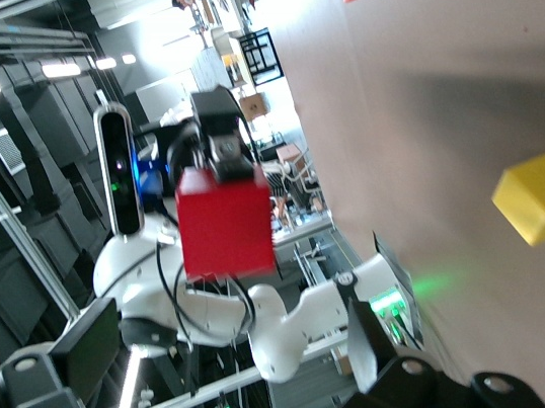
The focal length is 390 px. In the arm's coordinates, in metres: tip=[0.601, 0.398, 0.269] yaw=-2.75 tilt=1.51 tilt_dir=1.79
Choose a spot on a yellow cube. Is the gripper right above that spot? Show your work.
Yellow cube: at (541, 195)
Where the gripper would land: right of the picture
Gap right in the picture: about 0.039 m (measured in the arm's xy plane; from this camera angle, the point appears left of the landing spot)
Gap up in the picture: about -0.124 m
Picture right, in the arm's axes = (cos(yaw), sin(yaw)) = (cos(-2.75), sin(-2.75)) = (-0.924, -0.382)
Picture up, in the arm's axes = (-sin(yaw), cos(yaw)) = (0.382, -0.924)
Move = gap right * picture right + gap up * picture up = 0.039 * (-0.924, -0.382) + (-0.124) * (0.382, -0.924) = (-0.083, 0.100) m
Goal = tip + move = (0.601, 0.398) + (-0.083, 0.100) = (0.518, 0.498) m
Length of the move = sqrt((-0.083)^2 + 0.100^2) = 0.130 m
Lined up (within 0.02 m)? 0.130 >= 0.02, so no
